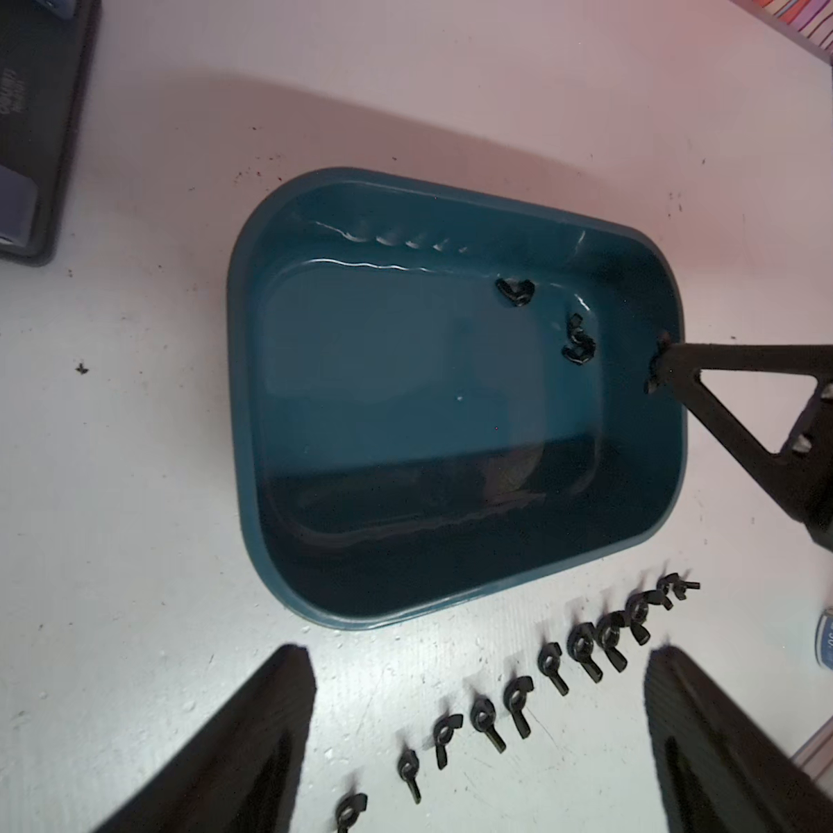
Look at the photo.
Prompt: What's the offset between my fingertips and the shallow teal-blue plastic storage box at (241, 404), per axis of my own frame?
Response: 78 mm to the left, 20 mm up and 76 mm forward

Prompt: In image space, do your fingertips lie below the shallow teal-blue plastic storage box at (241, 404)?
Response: yes

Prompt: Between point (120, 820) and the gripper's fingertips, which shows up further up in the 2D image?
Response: the gripper's fingertips

